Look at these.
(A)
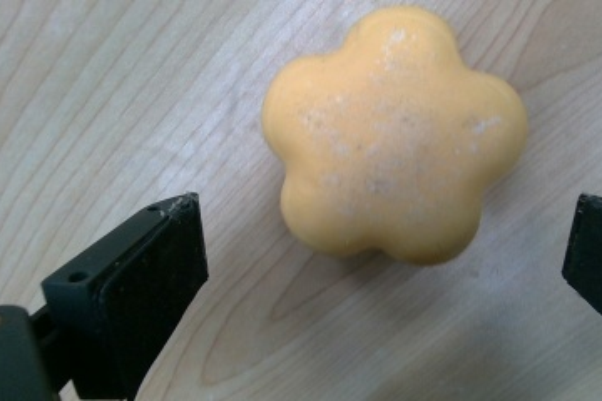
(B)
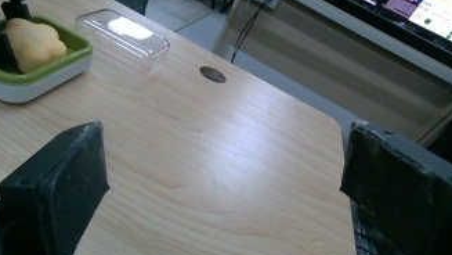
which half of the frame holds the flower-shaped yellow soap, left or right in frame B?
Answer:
Left.
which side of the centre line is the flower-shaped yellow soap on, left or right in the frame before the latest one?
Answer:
Right.
